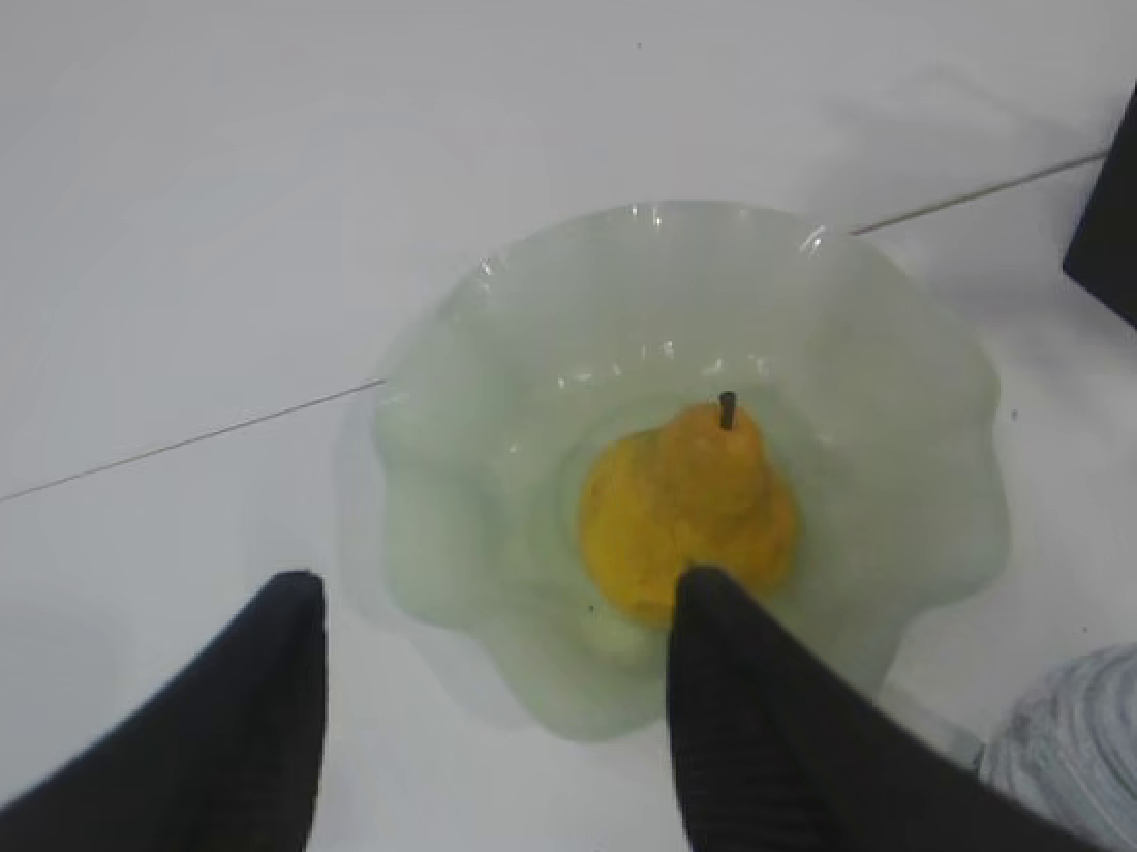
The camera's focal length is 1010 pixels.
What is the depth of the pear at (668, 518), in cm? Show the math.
True span ≈ 7.3 cm
Edges: (580, 546), (785, 482)
Span in the image = √((785 - 580)² + (546 - 482)²) = 215 px
Distance from the camera = focal length · true span / span in the image = 1010 · 7.3 / 215 = 34.3 cm
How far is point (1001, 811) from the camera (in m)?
0.072
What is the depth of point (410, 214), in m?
0.531
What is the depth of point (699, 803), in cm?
10.6
